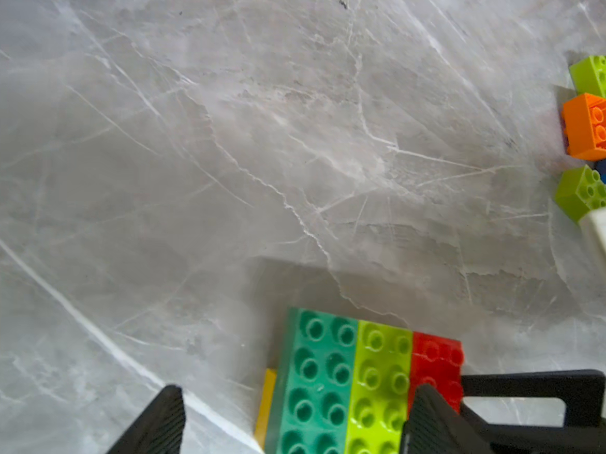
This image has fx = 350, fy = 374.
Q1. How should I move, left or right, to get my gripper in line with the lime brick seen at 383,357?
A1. right

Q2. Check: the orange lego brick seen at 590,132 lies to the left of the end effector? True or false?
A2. false

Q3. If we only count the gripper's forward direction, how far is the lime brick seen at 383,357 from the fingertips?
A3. ~60 millimeters

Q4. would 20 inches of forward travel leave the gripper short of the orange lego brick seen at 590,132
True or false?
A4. false

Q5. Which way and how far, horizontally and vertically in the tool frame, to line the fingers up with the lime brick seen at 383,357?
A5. 43 millimeters right, 49 millimeters down

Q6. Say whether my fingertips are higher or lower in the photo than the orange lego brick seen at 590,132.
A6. lower

